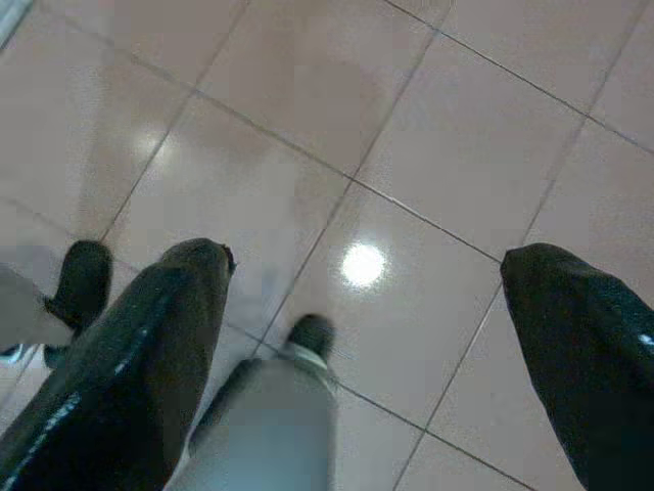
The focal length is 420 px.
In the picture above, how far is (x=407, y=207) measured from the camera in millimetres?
685

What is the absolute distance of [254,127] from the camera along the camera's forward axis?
66.5 centimetres

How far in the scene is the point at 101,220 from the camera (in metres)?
0.631

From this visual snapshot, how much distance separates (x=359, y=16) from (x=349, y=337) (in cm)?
52.8

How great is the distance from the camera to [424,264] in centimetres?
68.3

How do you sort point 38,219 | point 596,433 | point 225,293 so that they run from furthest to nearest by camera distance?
point 38,219, point 225,293, point 596,433

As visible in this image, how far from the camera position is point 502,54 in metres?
0.720

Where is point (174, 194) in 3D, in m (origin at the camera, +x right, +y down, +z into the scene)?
(-0.240, -0.068, 0.646)

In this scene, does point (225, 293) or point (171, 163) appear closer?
point (225, 293)

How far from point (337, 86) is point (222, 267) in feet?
2.116

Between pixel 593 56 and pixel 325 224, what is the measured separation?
0.570 m

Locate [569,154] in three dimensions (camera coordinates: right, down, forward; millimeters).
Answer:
(422, -145, 722)

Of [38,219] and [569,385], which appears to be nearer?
[569,385]

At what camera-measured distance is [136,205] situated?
0.639 meters

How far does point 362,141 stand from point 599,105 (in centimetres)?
43.6

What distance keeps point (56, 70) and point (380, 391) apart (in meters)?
0.710

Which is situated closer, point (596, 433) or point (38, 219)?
point (596, 433)

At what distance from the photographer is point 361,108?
26.98 inches

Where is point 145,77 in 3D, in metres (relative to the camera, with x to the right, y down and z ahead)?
(-0.287, -0.254, 0.651)

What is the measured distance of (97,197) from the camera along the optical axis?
2.074 feet

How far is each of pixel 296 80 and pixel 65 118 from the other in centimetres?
36.2

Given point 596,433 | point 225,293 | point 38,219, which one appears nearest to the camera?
point 596,433

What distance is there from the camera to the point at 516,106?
0.716 metres
